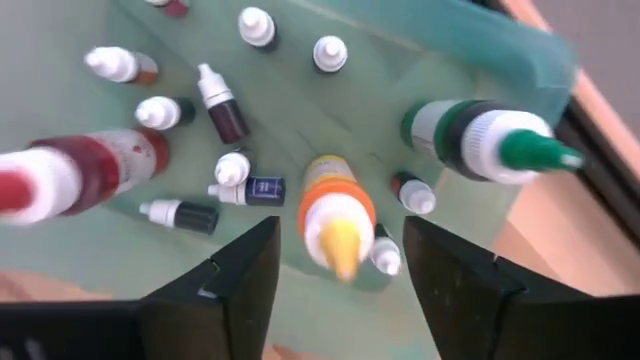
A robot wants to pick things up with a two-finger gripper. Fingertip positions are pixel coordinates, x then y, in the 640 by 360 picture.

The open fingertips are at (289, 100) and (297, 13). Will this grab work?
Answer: No

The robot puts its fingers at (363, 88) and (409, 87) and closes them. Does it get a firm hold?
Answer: No

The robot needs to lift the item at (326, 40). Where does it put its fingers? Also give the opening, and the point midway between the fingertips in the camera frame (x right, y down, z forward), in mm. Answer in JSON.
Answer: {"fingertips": [[297, 49], [359, 70]], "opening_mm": 38, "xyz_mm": [6, -70, 191]}

